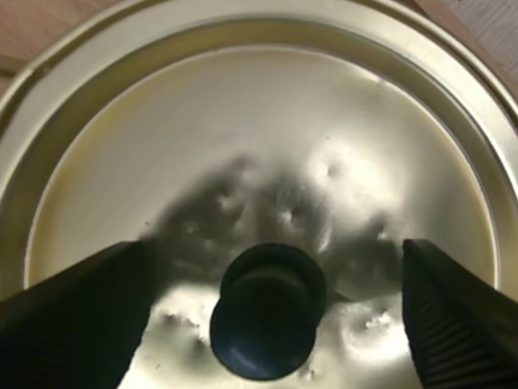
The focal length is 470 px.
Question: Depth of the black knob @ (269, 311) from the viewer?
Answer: Approximately 3.9 in

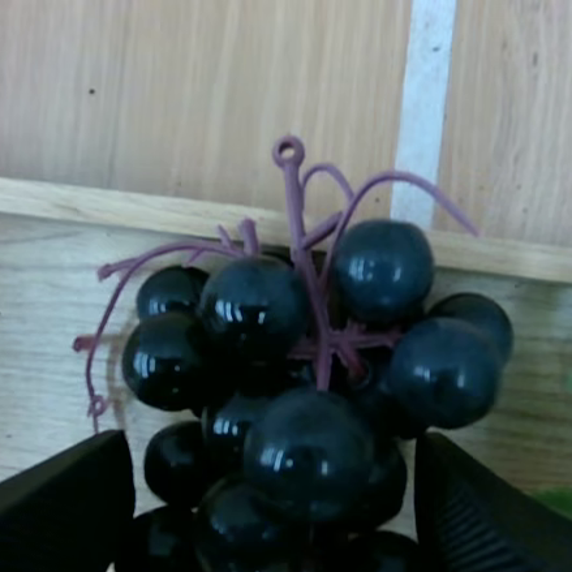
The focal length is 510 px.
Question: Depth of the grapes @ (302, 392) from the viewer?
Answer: Approximately 3.3 in

